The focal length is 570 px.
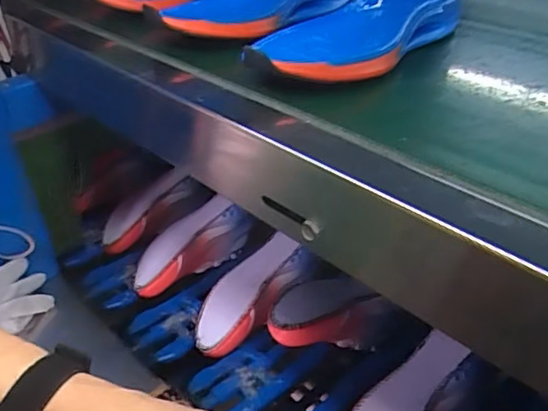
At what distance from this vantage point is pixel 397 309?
0.739 metres

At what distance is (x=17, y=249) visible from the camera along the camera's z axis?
2.565ft

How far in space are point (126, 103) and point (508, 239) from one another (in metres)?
0.391

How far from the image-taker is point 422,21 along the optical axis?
1.737 ft

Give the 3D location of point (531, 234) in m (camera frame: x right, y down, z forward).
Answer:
(0.134, 0.015, 0.303)

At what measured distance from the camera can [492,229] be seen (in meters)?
0.313

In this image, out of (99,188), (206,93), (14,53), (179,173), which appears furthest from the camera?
(99,188)

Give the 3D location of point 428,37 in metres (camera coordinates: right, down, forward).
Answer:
(0.146, -0.159, 0.544)

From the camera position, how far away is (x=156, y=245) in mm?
887

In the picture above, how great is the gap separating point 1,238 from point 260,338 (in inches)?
14.84

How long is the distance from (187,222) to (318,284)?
26.1 cm

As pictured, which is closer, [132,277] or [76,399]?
[76,399]

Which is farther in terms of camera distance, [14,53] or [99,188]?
[99,188]

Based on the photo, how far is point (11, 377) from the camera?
28.7cm

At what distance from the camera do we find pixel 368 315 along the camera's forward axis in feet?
2.367

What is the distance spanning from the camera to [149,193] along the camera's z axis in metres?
0.982

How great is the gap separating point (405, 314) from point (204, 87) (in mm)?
414

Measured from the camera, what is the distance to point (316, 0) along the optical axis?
2.072ft

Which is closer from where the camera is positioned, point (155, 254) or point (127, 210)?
point (155, 254)

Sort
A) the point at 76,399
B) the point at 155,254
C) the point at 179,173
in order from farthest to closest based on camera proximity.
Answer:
the point at 179,173 > the point at 155,254 > the point at 76,399

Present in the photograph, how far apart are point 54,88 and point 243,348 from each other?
420 mm

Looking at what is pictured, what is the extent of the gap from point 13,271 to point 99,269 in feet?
0.452

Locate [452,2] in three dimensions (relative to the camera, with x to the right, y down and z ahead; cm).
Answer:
(17.5, -19.9, 56.2)
